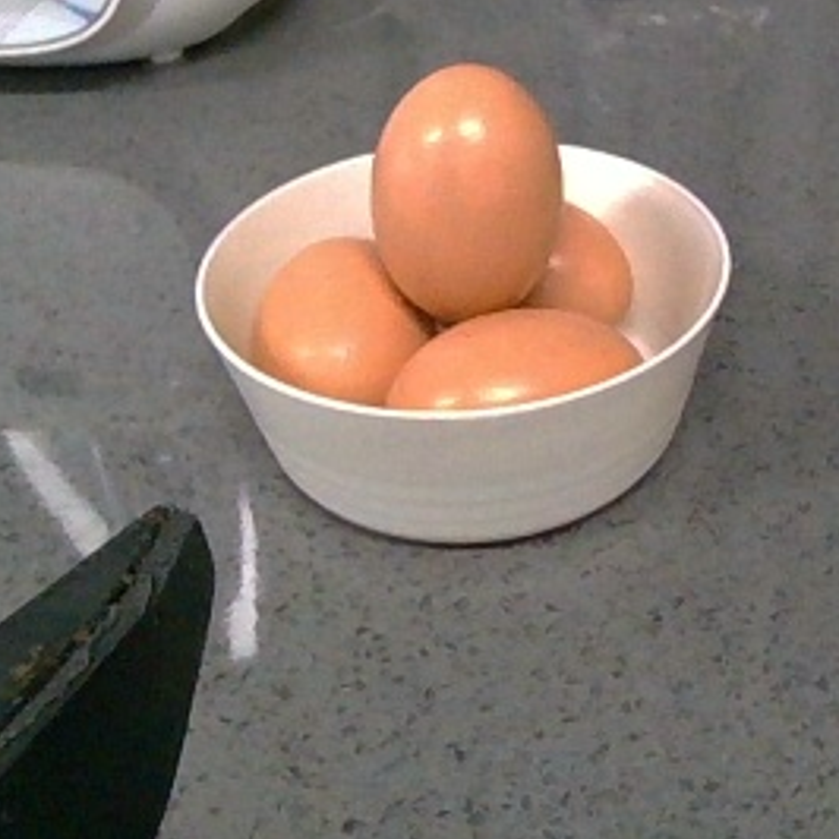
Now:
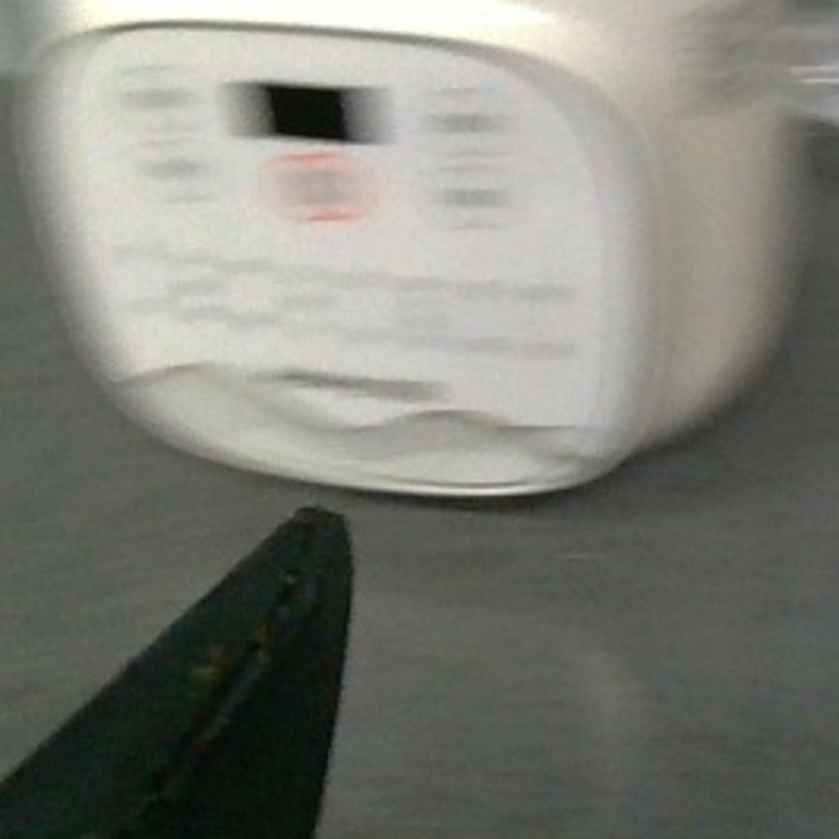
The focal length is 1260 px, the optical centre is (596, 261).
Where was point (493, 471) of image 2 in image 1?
[34, 32]
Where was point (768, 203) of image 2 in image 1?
out of view
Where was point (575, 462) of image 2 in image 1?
[90, 16]
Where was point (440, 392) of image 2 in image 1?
out of view
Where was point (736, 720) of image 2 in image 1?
[200, 168]
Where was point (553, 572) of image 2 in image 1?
[95, 118]
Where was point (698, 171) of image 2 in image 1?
out of view
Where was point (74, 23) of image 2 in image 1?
out of view
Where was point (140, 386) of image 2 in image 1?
out of view
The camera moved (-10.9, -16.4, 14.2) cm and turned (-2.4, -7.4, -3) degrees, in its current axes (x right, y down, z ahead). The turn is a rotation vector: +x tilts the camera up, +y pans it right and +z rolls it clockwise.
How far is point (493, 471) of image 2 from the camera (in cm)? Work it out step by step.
Match in image 1: (34, 32)
Lens distortion: small
Corrected for the turn = (34, 32) rotated by (2.4, 7.4, 3) degrees = (229, -35)
Shift in y = -35 − 471 = -506 px
Pixels from centre = -35 − 261 = -296 px
Depth = (focal length × move down − pixels from centre × move ahead) ÷ shift = (1260 × (-16.4) − (-296) × 14.2) ÷ (-506) = (-20664 − (-4203.2)) ÷ (-506) = -16460.8 ÷ (-506) = 32.5 cm
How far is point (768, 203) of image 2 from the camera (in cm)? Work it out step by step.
Match in image 1: out of view, so can't triangulate
Depth by eye ≈ 32.9 cm
